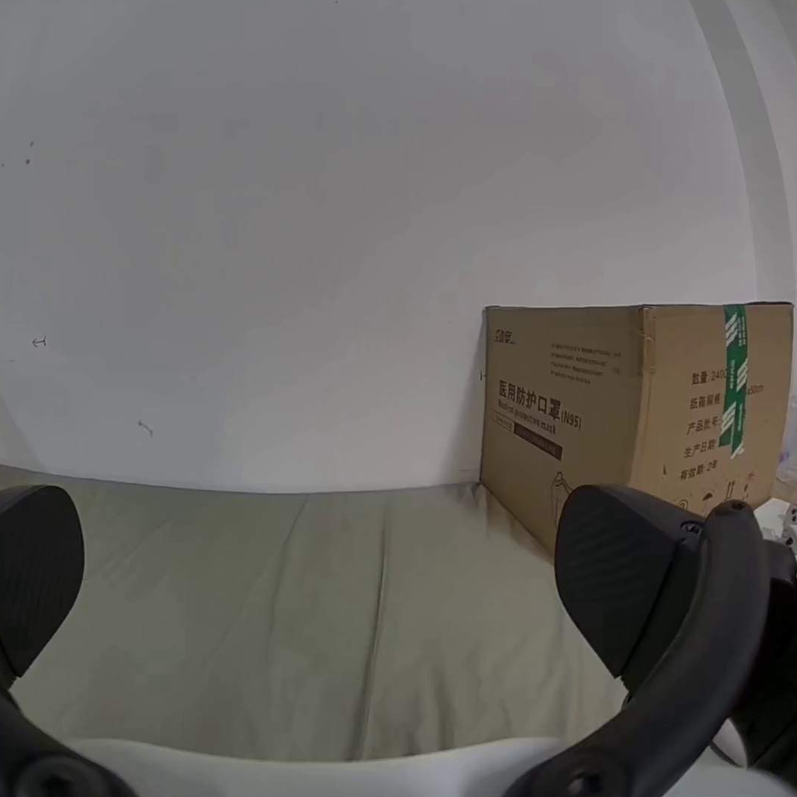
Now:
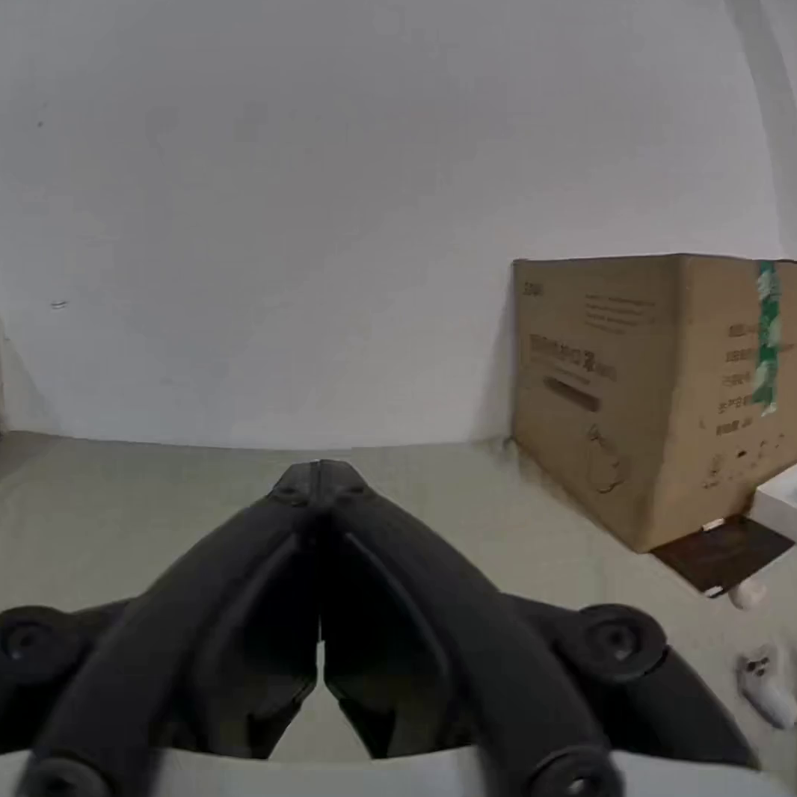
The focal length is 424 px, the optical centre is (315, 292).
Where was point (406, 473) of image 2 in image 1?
[374, 517]
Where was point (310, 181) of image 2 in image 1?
[284, 229]
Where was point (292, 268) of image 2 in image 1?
[265, 314]
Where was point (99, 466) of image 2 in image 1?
[72, 502]
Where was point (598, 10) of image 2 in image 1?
[574, 55]
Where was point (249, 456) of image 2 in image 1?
[220, 497]
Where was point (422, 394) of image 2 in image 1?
[393, 439]
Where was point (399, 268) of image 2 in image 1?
[370, 316]
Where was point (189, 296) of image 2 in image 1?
[164, 339]
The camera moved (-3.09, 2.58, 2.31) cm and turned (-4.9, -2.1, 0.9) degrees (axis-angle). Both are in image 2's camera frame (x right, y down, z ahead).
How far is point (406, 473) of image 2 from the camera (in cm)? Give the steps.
Match in image 1: (374, 517)
Lens distortion: too large to triangulate
Estimated depth ~ 89.0 cm
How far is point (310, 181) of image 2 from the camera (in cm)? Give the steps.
Match in image 1: (284, 229)
Lens distortion: small
With the camera's turn undone = (284, 229) rotated by (4.9, 2.1, -0.9) degrees = (298, 192)
Shift in x = 298 - 310 = -12 px
Pixels from centre = 298 - 315 = -17 px
Depth = (focal length * move right - pixels from centre * move ahead) / shift = (424 * (-3.09) - (-17) * 2.31) / (-12) = (-1310.16 - (-39.27)) / (-12) = -1270.89 / (-12) = 105.9 cm
